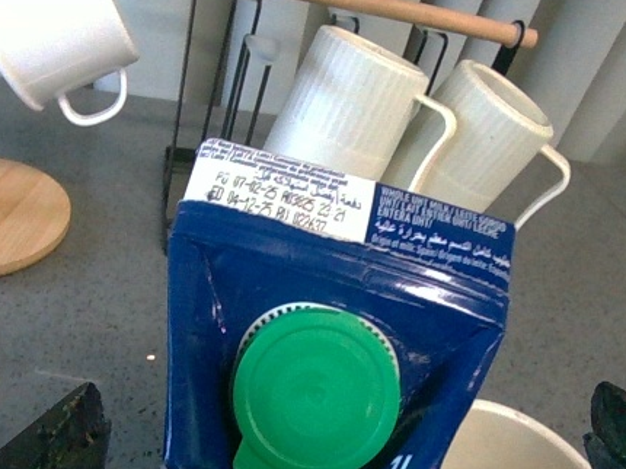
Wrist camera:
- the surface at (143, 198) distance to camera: 451 millimeters.
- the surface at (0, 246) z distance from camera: 344 millimeters.
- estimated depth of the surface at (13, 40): 288 millimeters.
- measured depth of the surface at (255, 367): 102 millimeters.
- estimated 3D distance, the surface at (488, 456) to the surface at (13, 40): 298 millimeters.
